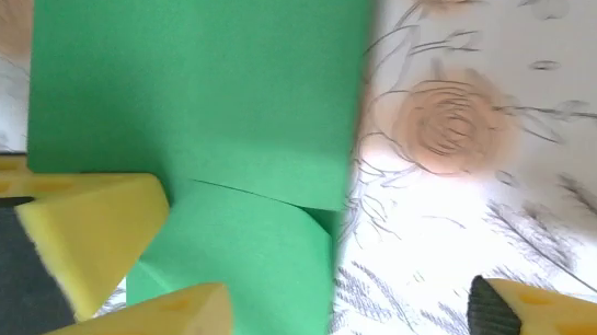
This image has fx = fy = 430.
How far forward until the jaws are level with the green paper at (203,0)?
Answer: ~6.3 centimeters.
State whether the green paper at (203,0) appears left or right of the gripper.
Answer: Left.
